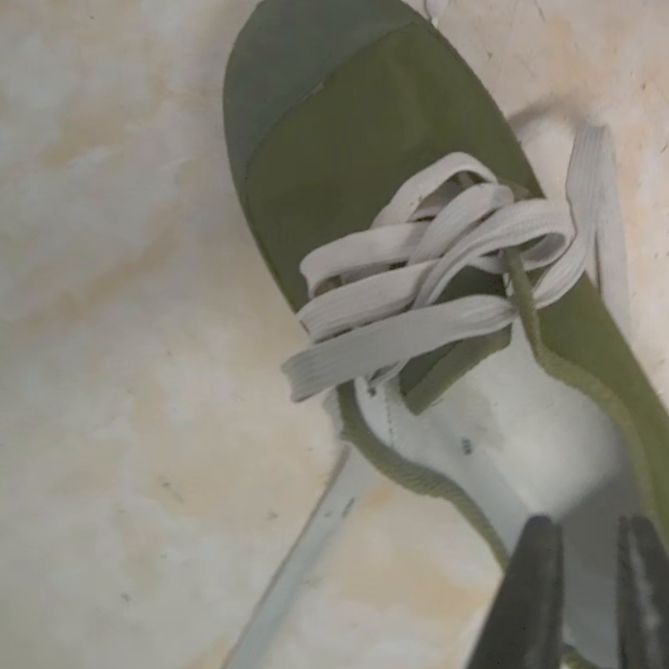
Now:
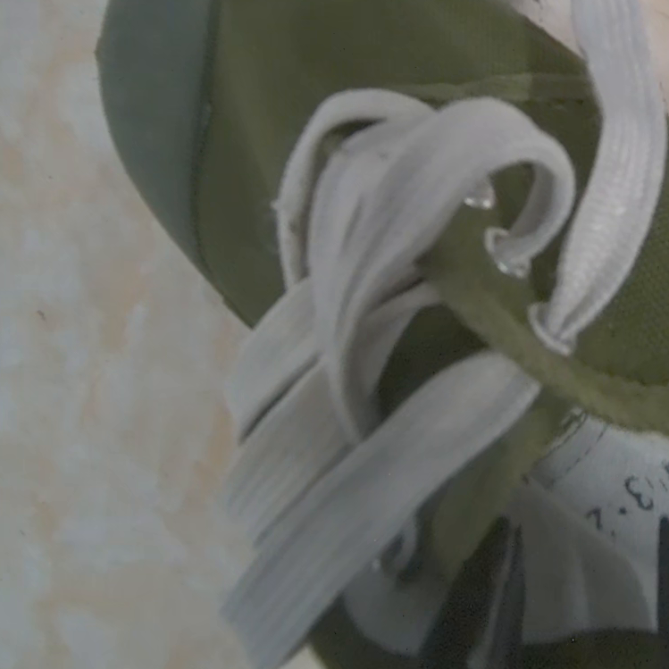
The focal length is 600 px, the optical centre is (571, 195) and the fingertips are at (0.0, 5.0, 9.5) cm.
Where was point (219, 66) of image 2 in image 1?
[346, 70]
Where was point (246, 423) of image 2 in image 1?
[336, 274]
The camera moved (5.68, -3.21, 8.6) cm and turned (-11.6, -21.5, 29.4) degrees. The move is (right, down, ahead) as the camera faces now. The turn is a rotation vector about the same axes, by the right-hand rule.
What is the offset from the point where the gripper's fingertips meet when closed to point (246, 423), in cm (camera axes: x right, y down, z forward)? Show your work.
In image 1: (336, 274)
Lens distortion: small
Corrected for the turn = (336, 274) rotated by (11.6, 21.5, -29.4) degrees = (599, 197)
Disparity in x = 599 - 246 = 353 px
Pixels from centre = 599 - 571 = 28 px
Depth = (focal length · move right - pixels from centre · move ahead) / disparity = (600 · 5.68 - 28 · 8.6) / 353 = (3408 - 240.8) / 353 = 3167.2 / 353 = 9.0 cm
Right of the camera ≈ -4.9 cm
Down from the camera ≈ 3.2 cm
Offset = (right, down, depth) - fingertips = (-4.9, 3.2, 9.0) - (0.0, 5.0, 9.5) = (-4.9, -1.8, -0.5) cm
Between the fingers? no
